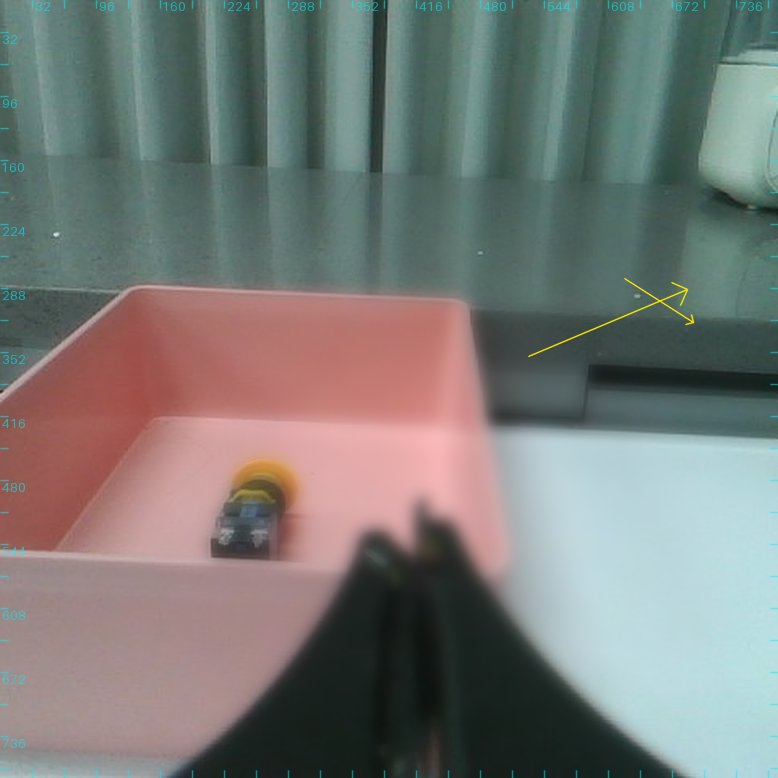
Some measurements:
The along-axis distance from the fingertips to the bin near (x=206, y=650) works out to 141mm.
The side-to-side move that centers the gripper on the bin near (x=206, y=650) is 73mm left.
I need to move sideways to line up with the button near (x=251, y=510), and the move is 80mm left.
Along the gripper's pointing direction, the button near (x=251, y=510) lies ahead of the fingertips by 269mm.
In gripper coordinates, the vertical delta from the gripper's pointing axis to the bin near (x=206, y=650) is 129mm down.
